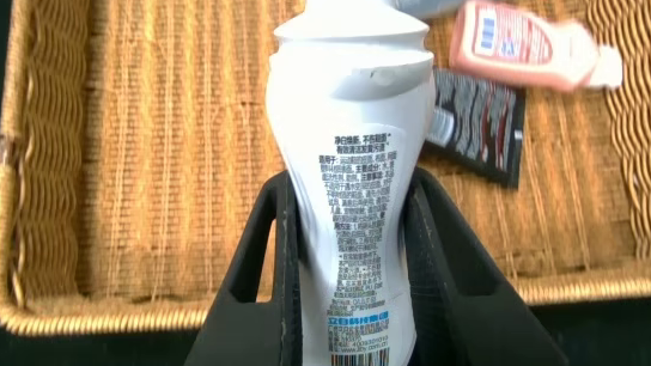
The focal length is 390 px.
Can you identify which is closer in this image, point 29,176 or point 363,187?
point 363,187

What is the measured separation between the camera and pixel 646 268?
234 mm

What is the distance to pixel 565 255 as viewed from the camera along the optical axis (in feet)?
0.881

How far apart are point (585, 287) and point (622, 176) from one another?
127mm

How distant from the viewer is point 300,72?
0.094 metres

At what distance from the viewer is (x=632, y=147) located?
0.896 ft

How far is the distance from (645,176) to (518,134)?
0.085m

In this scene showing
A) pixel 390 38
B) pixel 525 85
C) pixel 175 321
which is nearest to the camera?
pixel 390 38

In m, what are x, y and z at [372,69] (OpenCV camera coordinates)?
(0.011, -0.026, 0.090)

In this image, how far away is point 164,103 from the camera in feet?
0.910

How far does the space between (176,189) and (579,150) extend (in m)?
0.291

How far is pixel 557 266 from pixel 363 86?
0.802 ft

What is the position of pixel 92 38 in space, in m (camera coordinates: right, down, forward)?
(-0.174, -0.107, 0.284)

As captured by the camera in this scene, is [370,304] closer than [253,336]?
No

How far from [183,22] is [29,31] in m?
0.102

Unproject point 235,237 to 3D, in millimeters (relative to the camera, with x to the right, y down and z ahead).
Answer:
(-61, 37, 259)

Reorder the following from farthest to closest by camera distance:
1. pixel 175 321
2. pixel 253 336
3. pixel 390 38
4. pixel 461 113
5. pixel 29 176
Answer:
pixel 461 113, pixel 29 176, pixel 175 321, pixel 390 38, pixel 253 336

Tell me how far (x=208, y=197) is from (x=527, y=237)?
0.222 meters

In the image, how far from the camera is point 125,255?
0.252 m

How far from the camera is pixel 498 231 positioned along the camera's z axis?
27.0 cm

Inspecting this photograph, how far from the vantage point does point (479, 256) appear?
8.8 centimetres

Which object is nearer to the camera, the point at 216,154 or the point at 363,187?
the point at 363,187

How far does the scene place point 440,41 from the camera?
0.297 m
